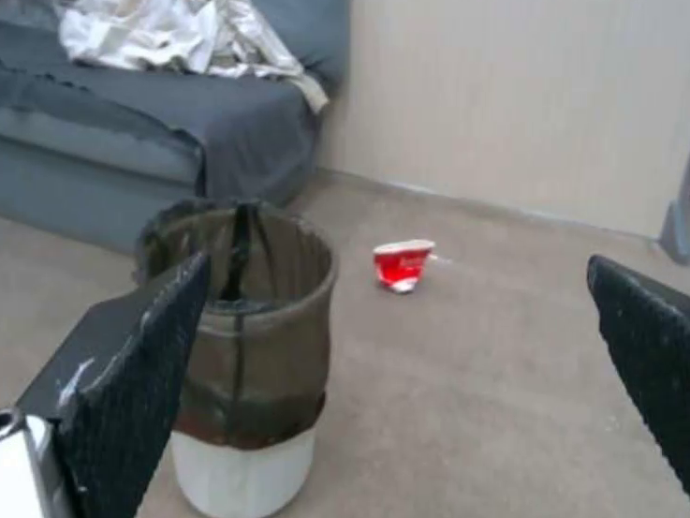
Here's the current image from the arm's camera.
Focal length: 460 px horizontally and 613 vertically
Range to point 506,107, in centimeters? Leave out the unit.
145.5
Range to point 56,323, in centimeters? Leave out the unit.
86.1
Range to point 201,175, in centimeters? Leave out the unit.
91.2
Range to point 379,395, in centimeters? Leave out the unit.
78.5
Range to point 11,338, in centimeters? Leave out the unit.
81.4
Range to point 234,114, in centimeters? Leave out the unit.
101.2
